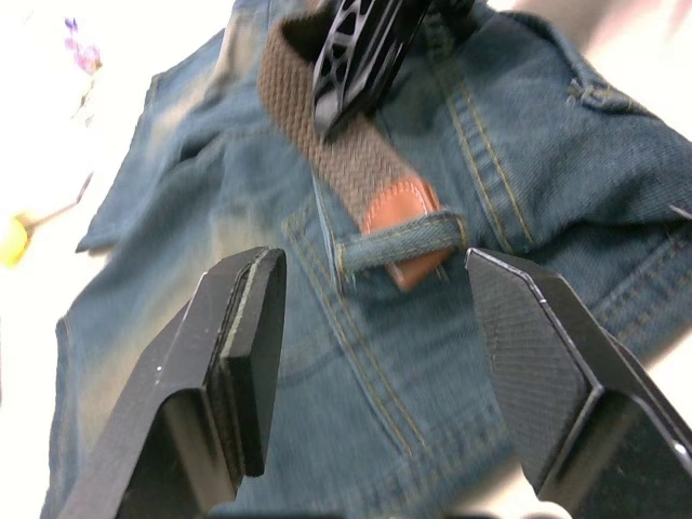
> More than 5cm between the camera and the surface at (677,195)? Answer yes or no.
Yes
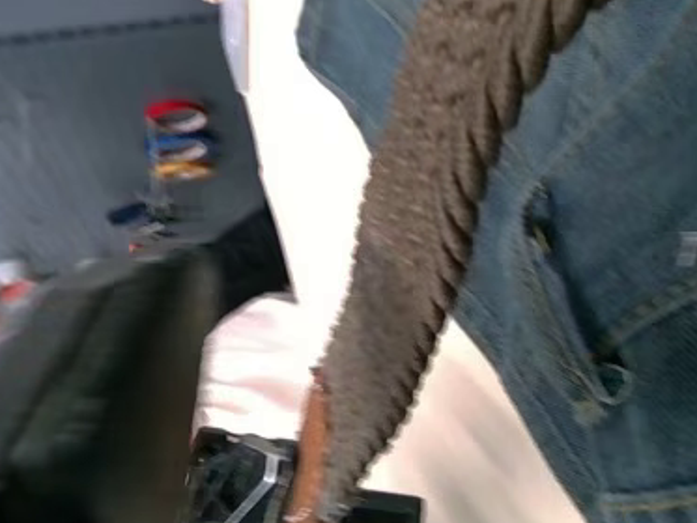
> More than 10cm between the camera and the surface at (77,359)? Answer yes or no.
No
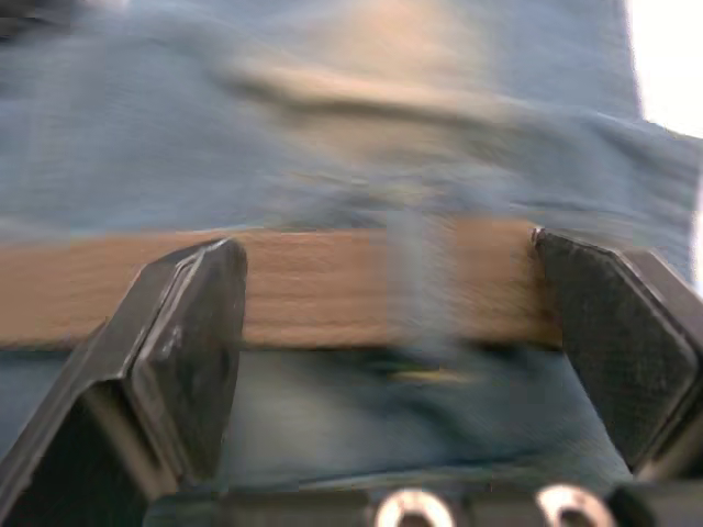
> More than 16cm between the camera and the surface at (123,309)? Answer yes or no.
No
